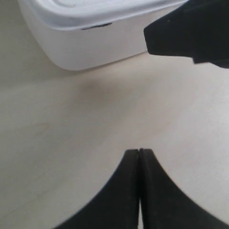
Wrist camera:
Need to align with the container near <90, 40>: what's my horizontal and vertical correction?
The move is 35 mm left and 55 mm up.
How far ahead of your fingertips is the container near <90, 40>, counting only the way the gripper faces?
Something like 72 mm.
